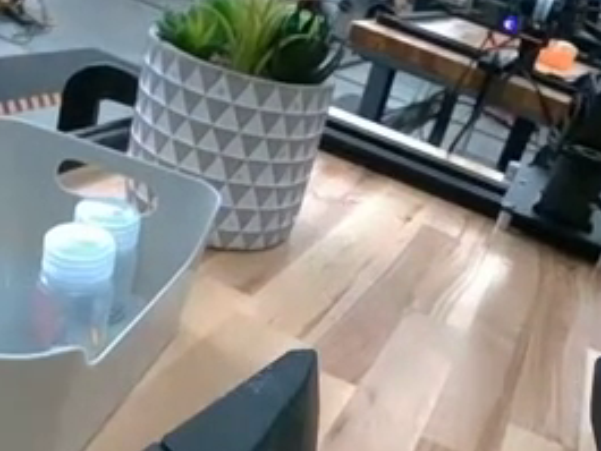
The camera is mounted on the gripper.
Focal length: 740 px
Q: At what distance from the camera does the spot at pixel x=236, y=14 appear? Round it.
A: 52 cm.
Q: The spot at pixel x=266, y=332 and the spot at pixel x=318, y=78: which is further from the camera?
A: The spot at pixel x=318, y=78.
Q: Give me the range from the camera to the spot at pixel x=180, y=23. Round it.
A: 53 cm.
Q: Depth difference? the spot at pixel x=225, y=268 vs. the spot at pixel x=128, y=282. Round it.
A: 10 cm.
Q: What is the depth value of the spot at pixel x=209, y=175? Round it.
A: 52 cm.
